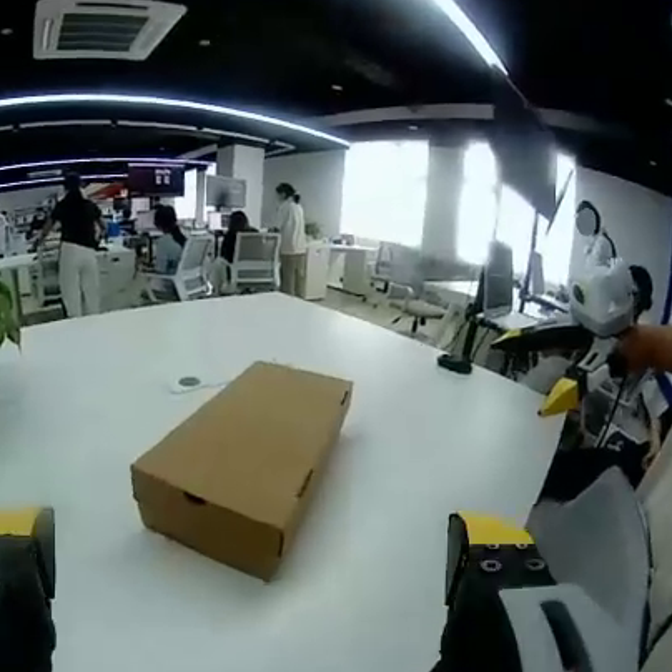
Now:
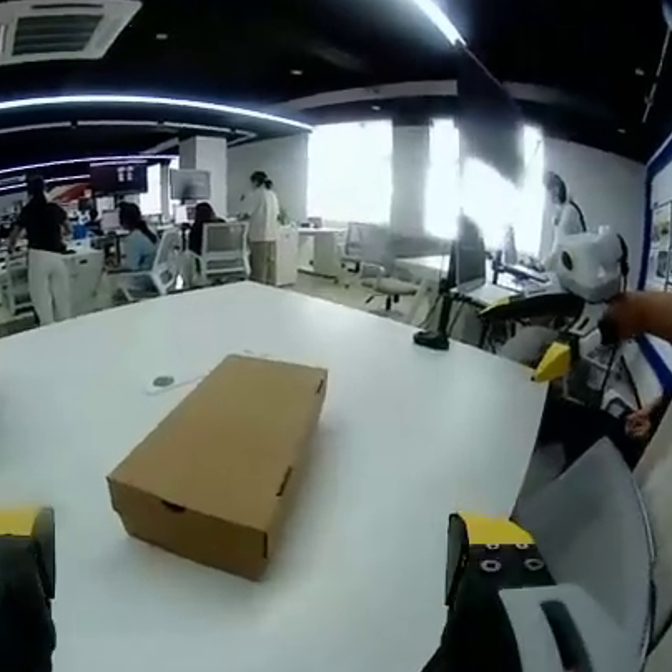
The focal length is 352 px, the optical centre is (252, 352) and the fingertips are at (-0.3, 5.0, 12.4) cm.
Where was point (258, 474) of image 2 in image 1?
[280, 475]
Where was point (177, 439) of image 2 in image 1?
[202, 436]
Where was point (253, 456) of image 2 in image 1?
[276, 458]
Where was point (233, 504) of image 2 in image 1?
[254, 501]
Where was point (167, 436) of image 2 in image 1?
[191, 433]
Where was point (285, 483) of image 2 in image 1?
[305, 485]
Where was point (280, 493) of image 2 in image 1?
[300, 494]
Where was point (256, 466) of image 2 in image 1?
[279, 467]
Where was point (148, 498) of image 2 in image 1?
[170, 489]
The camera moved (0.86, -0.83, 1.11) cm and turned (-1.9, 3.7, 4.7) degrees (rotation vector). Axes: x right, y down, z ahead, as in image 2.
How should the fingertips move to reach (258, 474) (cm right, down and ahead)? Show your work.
In image 1: (280, 475)
Lens distortion: small
Without the rotation = (280, 475) rotated by (1.9, -3.7, -4.7) degrees = (266, 460)
Shift in y = 460 - 474 = -14 px
Pixels from centre = 460 - 352 = 108 px
Depth = (focal length * move down - pixels from centre * move ahead) / shift = (352 * (-0.83) - 108 * 1.11) / (-14) = (-292.16 - 119.88) / (-14) = -412.04 / (-14) = 29.4 cm
Right of the camera: about 0.5 cm
Down from the camera: about 10.7 cm
From the fingertips = (right, down, depth) - fingertips = (0.5, 10.7, 29.4) - (-0.3, 5.0, 12.4) = (0.8, 5.7, 17.0) cm
Between the fingers? no
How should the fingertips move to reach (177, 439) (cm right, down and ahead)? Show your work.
In image 1: (202, 436)
Lens distortion: too large to triangulate
Depth: about 34.9 cm
Right of the camera: about -7.8 cm
Down from the camera: about 9.0 cm
From the fingertips = (right, down, depth) - fingertips = (-7.8, 9.0, 34.9) - (-0.3, 5.0, 12.4) = (-7.5, 4.0, 22.5) cm
Between the fingers? no
